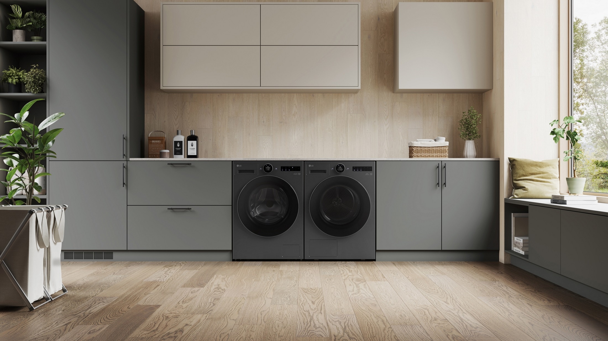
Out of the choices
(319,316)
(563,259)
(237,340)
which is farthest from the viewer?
(563,259)

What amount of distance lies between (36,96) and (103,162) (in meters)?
0.80

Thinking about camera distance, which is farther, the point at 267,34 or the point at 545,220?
the point at 267,34

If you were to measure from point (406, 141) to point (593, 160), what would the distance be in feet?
4.59

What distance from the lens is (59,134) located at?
10.1 ft

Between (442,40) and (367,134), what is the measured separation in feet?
3.33

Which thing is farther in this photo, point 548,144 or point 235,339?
point 548,144

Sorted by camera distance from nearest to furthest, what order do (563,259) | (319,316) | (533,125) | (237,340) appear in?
(237,340) → (319,316) → (563,259) → (533,125)

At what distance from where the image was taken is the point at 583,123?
2.87m

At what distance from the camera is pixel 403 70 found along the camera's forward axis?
328 cm

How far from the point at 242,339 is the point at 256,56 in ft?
7.60

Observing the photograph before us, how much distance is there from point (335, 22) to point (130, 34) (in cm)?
169

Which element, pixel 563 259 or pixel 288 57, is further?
pixel 288 57

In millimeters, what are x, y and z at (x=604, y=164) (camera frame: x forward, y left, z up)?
(2693, -2118, 42)

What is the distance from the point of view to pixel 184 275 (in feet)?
8.72

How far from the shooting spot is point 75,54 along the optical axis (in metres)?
3.05

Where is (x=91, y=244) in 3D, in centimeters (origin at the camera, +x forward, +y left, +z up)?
(304, 169, -59)

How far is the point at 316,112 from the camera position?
355 cm

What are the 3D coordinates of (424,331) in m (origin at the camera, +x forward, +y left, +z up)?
(1.71, -0.54, -0.72)

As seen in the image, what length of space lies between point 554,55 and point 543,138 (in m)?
0.66

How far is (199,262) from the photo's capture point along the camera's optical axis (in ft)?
9.98

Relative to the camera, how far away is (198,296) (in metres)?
2.19

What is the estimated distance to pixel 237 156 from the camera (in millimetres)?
3535
